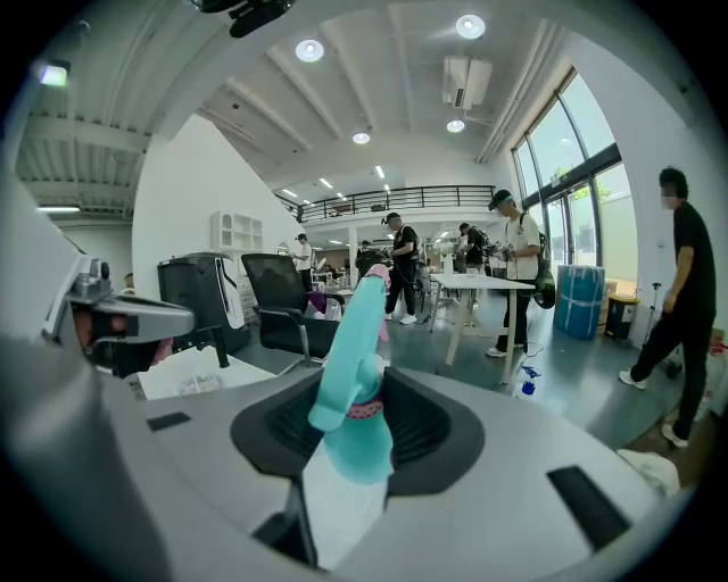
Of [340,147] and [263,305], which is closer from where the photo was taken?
[263,305]

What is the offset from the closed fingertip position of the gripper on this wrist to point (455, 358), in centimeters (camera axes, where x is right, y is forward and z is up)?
(85.9, 130.1, -61.7)

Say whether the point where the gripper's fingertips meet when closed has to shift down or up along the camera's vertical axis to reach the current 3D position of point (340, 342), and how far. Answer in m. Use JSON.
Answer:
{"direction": "up", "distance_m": 0.026}

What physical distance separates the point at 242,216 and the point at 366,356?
11.923 ft

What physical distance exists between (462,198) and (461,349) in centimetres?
541.5

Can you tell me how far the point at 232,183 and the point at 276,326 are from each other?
3193 millimetres

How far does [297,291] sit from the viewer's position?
4.133ft

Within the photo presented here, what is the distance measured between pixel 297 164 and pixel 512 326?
7650 millimetres

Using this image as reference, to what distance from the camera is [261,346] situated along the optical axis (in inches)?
67.84

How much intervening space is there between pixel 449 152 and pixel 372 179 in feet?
9.418

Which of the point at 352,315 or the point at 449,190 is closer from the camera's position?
the point at 352,315

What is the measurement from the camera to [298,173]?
5.678m

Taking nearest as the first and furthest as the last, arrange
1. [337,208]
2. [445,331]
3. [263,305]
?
[263,305] < [445,331] < [337,208]

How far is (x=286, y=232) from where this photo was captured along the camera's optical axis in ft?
13.296

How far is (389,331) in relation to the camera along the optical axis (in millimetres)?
2149

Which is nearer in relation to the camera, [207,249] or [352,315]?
[352,315]

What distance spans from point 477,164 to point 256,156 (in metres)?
8.090

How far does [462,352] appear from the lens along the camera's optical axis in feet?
4.868

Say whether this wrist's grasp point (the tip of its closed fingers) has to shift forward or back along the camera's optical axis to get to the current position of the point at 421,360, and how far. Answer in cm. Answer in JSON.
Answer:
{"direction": "forward", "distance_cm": 132.7}

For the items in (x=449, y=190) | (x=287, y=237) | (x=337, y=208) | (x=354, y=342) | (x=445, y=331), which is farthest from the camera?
(x=337, y=208)

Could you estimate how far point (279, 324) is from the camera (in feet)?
3.493

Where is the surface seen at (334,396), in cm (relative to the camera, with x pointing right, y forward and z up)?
(-1.3, 6.8, -4.9)

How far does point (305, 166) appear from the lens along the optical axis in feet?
18.169

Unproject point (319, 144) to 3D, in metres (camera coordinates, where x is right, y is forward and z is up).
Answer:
(-1.638, 5.145, 5.223)

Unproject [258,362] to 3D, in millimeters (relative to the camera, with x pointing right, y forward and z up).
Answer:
(-991, 1397, -716)

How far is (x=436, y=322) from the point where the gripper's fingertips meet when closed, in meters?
2.535

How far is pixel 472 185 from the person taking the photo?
4669 millimetres
